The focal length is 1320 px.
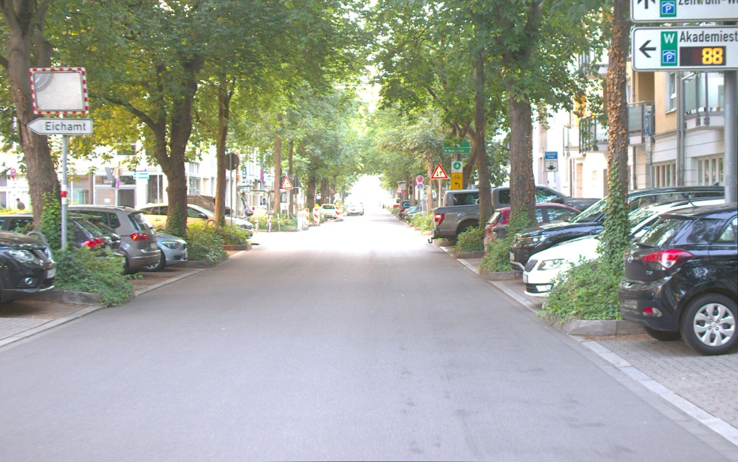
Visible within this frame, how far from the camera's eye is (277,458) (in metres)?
8.00

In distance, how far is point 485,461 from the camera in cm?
800

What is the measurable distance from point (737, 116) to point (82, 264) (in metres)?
18.2

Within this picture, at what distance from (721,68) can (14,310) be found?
10600 mm

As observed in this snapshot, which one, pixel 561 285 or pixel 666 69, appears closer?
pixel 666 69

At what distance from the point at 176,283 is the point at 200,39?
5833mm

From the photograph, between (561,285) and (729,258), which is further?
(561,285)

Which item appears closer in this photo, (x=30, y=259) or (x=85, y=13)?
(x=30, y=259)

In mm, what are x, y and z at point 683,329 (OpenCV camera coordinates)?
(3131, 1015, 13027)

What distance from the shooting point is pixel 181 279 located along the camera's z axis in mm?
27926

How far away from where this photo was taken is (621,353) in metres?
13.9

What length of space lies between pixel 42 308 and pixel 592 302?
8.57 metres

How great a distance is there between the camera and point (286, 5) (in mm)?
29936

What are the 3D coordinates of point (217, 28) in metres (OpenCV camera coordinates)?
(-3.60, -4.74, 31.91)

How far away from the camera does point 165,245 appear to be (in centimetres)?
2943

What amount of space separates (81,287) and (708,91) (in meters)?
18.1

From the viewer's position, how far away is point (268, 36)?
2992cm

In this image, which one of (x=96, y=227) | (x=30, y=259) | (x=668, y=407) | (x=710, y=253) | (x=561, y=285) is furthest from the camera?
(x=96, y=227)

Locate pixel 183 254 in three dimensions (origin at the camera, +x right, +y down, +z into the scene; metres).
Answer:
(-4.38, 0.66, 31.49)

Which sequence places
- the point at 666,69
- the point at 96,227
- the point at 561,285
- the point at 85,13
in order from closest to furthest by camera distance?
the point at 666,69, the point at 561,285, the point at 96,227, the point at 85,13

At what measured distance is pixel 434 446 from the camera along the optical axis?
8499 millimetres

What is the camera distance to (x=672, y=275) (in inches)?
521

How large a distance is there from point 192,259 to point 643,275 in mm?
19248
